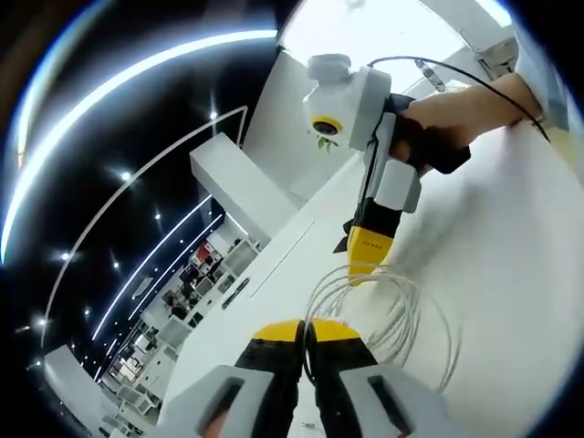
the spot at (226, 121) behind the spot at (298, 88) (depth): 0.67 m
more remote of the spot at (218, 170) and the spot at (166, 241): the spot at (166, 241)
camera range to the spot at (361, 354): 0.07 m
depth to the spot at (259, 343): 0.08 m
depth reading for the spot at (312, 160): 3.04 m
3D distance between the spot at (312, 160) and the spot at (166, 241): 4.09 m
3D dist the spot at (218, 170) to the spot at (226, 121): 1.02 m
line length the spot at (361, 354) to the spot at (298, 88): 2.96 m
